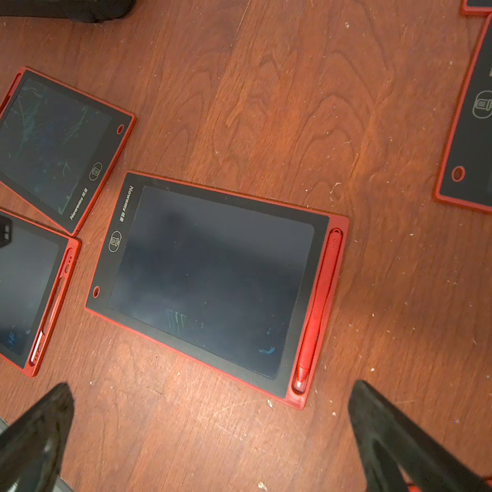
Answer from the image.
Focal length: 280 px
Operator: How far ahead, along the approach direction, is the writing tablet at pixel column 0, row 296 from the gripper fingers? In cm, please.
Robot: 19.1 cm
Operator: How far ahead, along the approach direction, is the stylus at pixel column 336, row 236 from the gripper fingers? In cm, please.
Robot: 13.4 cm
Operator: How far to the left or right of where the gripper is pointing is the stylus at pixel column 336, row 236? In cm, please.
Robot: 9.4 cm to the right
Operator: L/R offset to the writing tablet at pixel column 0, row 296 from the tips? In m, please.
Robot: 0.246 m to the left
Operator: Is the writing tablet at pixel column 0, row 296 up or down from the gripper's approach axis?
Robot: down
